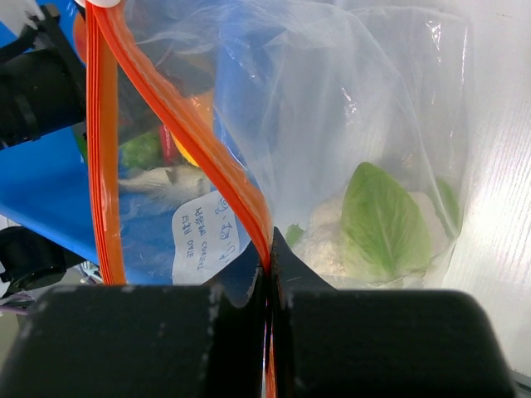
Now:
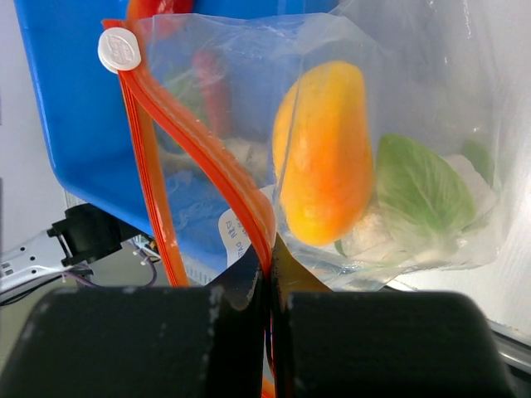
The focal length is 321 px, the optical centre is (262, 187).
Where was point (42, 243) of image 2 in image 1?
out of view
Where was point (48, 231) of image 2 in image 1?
out of view
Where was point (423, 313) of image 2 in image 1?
on the gripper
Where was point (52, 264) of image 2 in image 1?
out of view
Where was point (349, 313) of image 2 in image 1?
on the gripper
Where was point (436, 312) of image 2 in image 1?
on the gripper
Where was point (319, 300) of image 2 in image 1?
on the gripper
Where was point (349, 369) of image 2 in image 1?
on the gripper
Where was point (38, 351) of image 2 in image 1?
on the gripper
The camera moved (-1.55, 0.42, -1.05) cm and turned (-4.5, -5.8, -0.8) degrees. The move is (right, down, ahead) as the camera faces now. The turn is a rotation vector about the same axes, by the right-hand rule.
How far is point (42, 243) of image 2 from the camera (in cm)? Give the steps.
In image 1: out of view, so can't triangulate
Estimated depth: about 46.4 cm
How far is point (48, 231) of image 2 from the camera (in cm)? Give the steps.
In image 1: out of view, so can't triangulate
Estimated depth: about 46.6 cm
